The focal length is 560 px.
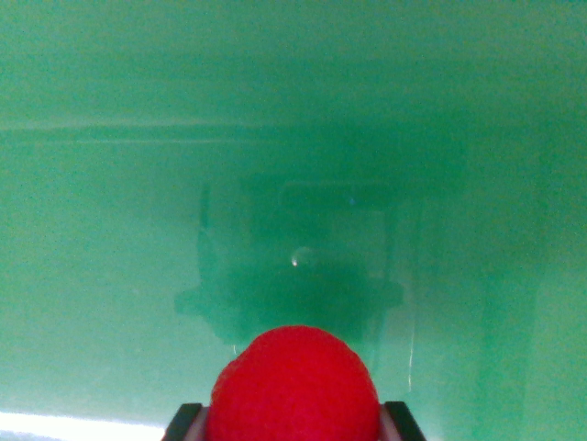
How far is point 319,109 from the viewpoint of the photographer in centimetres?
15.9

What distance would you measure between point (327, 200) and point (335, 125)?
2.2 cm

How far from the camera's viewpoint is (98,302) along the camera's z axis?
17.0 cm

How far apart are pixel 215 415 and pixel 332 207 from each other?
6.6cm

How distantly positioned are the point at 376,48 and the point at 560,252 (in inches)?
3.12

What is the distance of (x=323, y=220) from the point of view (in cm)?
16.4

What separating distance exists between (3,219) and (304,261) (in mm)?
89

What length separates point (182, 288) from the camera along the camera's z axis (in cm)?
16.9

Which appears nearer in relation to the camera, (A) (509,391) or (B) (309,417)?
(B) (309,417)

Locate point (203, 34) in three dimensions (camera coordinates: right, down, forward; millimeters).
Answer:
(-26, -53, 156)

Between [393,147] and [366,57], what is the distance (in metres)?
0.03

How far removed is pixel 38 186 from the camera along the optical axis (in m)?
0.16

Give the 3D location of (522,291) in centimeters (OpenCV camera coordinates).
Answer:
(6.7, 2.0, 16.7)

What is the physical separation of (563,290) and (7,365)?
169 millimetres

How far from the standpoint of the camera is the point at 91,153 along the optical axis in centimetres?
16.3

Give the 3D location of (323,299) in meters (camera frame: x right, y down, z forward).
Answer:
(0.008, 0.022, 0.168)

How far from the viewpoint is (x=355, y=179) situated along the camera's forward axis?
0.532ft

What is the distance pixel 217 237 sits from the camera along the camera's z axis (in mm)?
166

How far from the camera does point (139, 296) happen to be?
169mm
